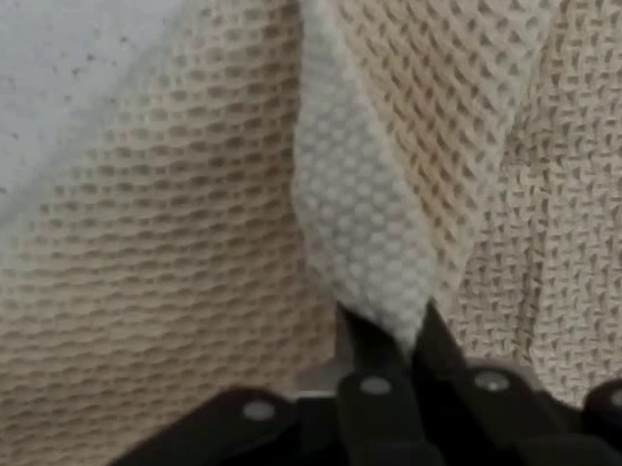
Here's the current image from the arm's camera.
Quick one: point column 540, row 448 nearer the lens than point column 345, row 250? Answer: Yes
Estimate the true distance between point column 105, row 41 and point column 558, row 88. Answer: 11.1 centimeters
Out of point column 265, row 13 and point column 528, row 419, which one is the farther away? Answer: Point column 265, row 13
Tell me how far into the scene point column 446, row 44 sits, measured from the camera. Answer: 17.4 centimeters
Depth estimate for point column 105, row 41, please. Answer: 19.9 centimeters
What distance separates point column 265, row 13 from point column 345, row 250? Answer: 5.7 centimeters
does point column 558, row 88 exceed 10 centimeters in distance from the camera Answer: Yes
